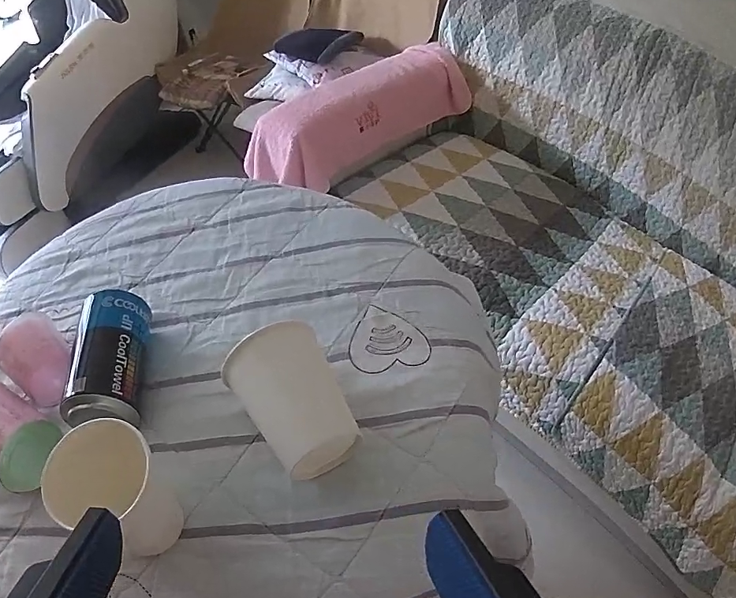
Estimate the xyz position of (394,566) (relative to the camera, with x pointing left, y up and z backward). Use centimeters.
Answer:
(-2.2, -16.4, -27.2)

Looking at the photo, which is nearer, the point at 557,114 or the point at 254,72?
the point at 557,114

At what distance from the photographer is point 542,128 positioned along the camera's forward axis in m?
1.13

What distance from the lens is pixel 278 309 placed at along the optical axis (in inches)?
16.29

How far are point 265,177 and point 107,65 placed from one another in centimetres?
107.0

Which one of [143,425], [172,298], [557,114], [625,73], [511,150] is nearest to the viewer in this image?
[143,425]

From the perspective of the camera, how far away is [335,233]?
1.560ft

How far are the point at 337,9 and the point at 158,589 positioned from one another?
1.75 m

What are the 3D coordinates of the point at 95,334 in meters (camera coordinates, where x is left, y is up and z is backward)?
(0.209, -0.022, -0.333)

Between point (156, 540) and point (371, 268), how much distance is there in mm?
289

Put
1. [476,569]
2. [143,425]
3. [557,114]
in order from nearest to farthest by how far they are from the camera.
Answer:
[476,569] < [143,425] < [557,114]

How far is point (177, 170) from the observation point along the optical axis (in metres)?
1.95

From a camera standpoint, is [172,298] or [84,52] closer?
[172,298]

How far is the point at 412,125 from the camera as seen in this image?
118.1 centimetres

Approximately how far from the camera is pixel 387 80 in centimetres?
109.0

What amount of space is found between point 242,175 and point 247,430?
5.543 feet

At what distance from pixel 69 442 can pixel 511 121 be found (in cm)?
122.6

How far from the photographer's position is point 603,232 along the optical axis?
1.02 m

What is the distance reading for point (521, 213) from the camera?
105.0 centimetres

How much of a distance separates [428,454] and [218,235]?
0.31m

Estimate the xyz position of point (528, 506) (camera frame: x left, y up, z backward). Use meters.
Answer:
(-0.369, -0.429, -0.955)

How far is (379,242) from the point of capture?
0.47 metres
